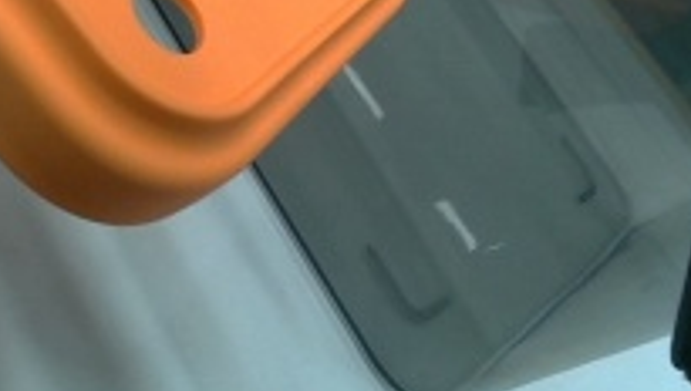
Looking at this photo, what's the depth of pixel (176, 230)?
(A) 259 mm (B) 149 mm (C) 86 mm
(B)
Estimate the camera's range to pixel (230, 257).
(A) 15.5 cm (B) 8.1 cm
(A)
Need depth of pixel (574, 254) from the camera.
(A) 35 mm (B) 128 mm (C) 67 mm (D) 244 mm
(D)
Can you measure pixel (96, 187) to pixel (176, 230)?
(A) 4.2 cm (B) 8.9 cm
(B)
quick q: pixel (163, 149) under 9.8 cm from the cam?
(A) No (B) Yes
(B)
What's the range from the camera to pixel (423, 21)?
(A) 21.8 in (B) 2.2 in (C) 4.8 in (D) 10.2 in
(D)
